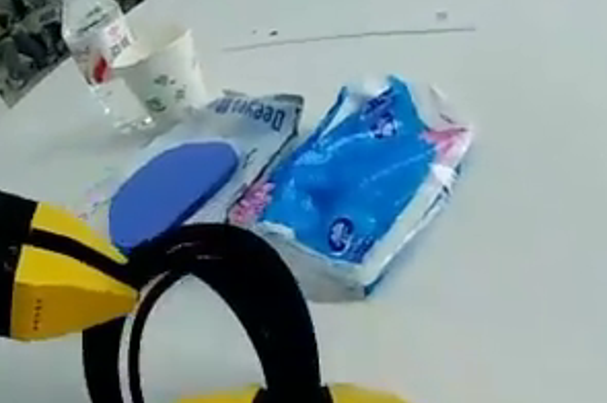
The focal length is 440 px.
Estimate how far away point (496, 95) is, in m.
0.311
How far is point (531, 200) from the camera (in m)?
0.231
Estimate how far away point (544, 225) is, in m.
0.216
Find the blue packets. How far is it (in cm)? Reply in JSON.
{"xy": [363, 184], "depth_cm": 24.6}
